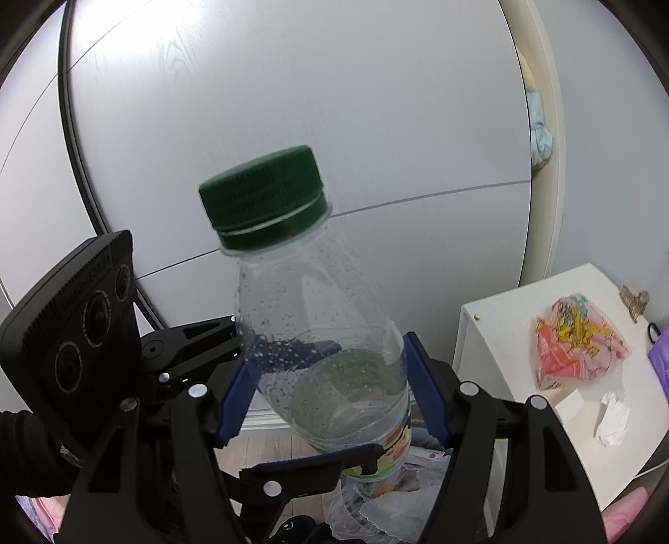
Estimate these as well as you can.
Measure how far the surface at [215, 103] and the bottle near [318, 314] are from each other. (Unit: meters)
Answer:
About 0.359 meters
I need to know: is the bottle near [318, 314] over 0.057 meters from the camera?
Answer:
Yes
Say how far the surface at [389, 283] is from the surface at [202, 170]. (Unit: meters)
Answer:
About 0.364 meters
